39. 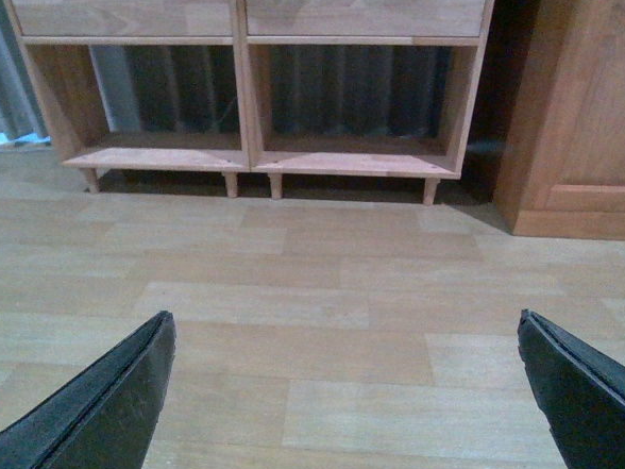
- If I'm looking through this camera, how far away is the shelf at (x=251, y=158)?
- 48.0 inches
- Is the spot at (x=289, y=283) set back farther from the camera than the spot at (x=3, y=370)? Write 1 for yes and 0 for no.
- 1
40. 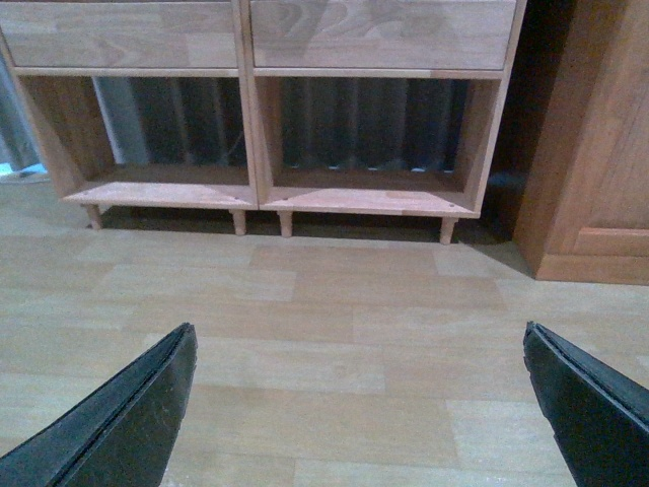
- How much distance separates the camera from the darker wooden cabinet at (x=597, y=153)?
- 33.1 inches
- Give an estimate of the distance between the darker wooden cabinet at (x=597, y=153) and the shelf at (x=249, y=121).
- 30.7 inches
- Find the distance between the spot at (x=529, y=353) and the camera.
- 3.9 inches
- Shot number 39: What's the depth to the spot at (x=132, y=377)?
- 3.1 inches
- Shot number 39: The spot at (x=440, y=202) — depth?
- 48.3 inches
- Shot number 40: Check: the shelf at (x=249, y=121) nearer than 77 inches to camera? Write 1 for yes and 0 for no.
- 1
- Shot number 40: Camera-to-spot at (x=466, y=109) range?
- 42.8 inches
